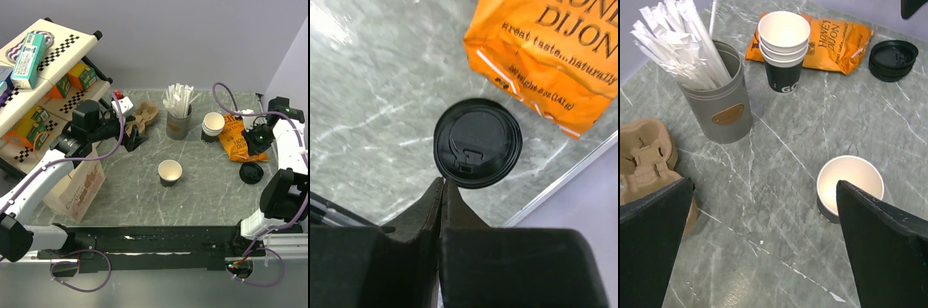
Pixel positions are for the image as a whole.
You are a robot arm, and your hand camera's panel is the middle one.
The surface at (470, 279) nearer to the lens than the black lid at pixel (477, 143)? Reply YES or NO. YES
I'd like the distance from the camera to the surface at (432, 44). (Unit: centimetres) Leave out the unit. 24.7
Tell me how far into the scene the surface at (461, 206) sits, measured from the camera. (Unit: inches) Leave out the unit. 3.9
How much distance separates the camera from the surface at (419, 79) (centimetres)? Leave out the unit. 26.5
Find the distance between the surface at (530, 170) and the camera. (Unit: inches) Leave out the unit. 12.9
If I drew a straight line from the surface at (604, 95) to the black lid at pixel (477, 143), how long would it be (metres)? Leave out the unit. 0.134
